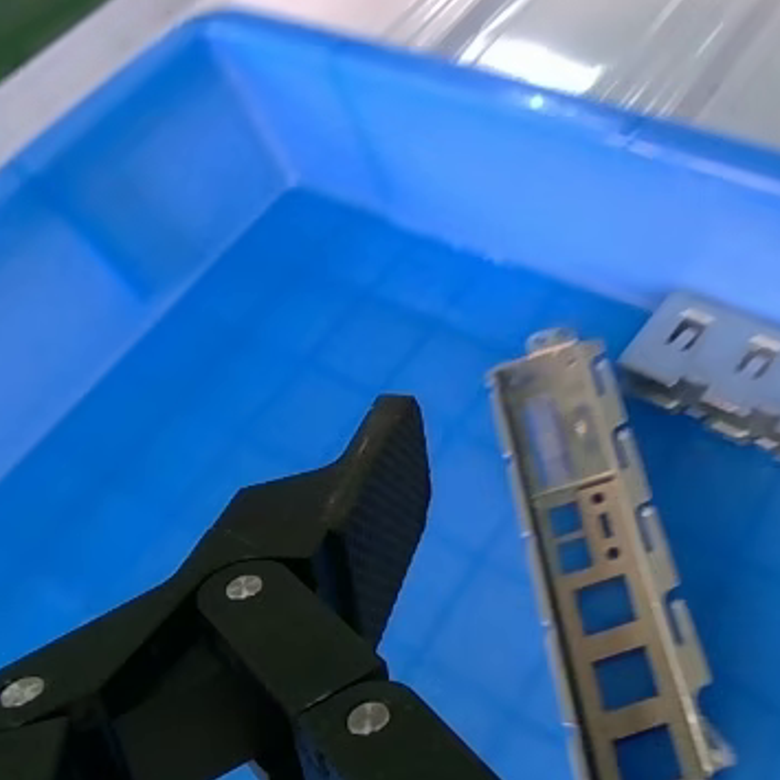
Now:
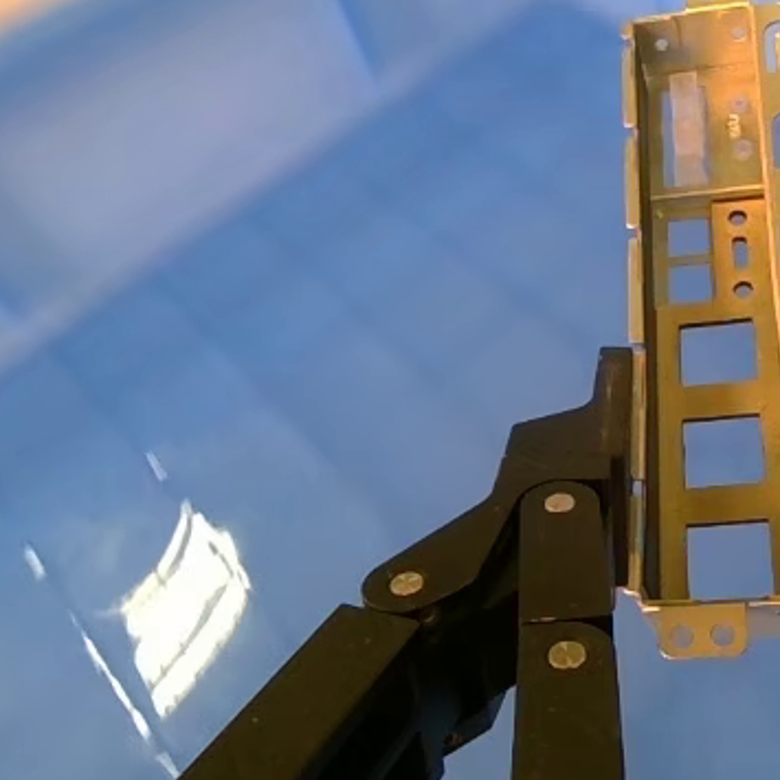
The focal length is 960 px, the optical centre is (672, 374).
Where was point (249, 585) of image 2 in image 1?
hidden
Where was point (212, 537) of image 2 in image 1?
hidden
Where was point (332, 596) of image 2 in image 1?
hidden
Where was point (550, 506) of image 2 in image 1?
on the gripper
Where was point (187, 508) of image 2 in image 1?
hidden
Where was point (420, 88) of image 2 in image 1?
[192, 303]
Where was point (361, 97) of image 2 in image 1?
[138, 324]
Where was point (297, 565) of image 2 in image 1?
hidden
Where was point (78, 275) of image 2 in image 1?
out of view
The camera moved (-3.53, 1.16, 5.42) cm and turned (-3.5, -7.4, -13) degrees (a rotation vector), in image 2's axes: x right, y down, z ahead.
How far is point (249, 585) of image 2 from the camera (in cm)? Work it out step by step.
Match in image 1: hidden, so can't triangulate
Depth ≈ 21.5 cm
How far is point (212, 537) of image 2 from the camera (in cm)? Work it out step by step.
Match in image 1: hidden, so can't triangulate
Depth ≈ 22.3 cm
